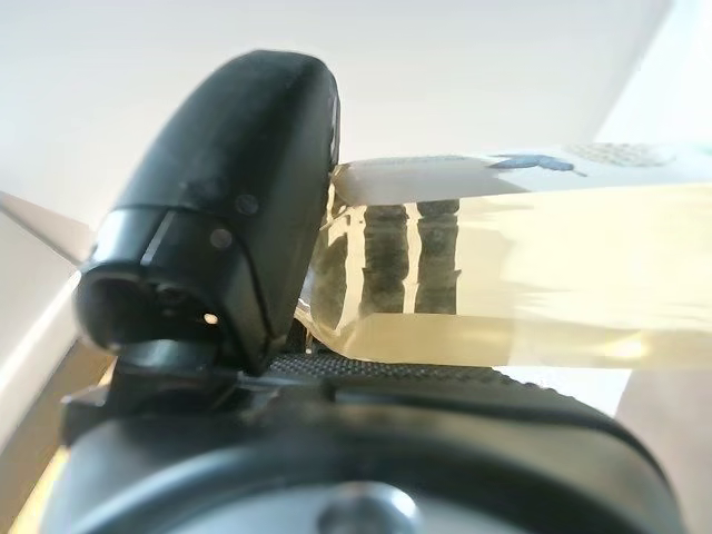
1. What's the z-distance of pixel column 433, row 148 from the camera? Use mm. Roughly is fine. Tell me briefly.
238mm.
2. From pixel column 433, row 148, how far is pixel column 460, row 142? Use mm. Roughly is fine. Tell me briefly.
About 18mm apart.
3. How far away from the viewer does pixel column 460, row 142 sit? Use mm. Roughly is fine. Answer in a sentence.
Its depth is about 228mm.
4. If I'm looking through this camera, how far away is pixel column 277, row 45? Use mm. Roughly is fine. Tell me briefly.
211mm from the camera.
